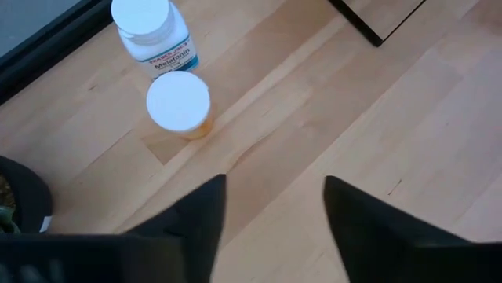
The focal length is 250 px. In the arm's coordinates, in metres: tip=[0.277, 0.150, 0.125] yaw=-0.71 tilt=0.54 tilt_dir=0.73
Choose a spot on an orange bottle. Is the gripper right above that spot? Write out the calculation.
Orange bottle: pixel (180, 105)
Where the gripper would land: (253, 190)
Offset right in the image ≈ -0.057 m
Offset up in the image ≈ 0.059 m
Image right, in the arm's axes = (cos(yaw), sin(yaw)) = (cos(-0.71), sin(-0.71)) = (0.758, -0.652)
Image up, in the arm's axes = (-sin(yaw), cos(yaw)) = (0.652, 0.758)
Move = offset right × image right + offset up × image up = -0.057 × (0.758, -0.652) + 0.059 × (0.652, 0.758) = (-0.005, 0.082) m
Target = tip + move = (0.277, 0.150) + (-0.005, 0.082) = (0.272, 0.232) m
Distance to move = √((-0.005)² + 0.082²) = 0.082 m
Lined up (within 0.02 m)? 0.082 ≥ 0.02, so no
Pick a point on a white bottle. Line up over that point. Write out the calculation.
White bottle: pixel (153, 33)
Where the gripper would land: (253, 190)
Offset right in the image ≈ -0.075 m
Offset up in the image ≈ 0.106 m
Image right, in the arm's axes = (cos(yaw), sin(yaw)) = (cos(-0.71), sin(-0.71)) = (0.758, -0.652)
Image up, in the arm's axes = (-sin(yaw), cos(yaw)) = (0.652, 0.758)
Move = offset right × image right + offset up × image up = -0.075 × (0.758, -0.652) + 0.106 × (0.652, 0.758) = (0.012, 0.129) m
Target = tip + move = (0.277, 0.150) + (0.012, 0.129) = (0.289, 0.279) m
Distance to move = √(0.012² + 0.129²) = 0.130 m
Lined up already (within 0.02 m)? 0.130 ≥ 0.02, so no
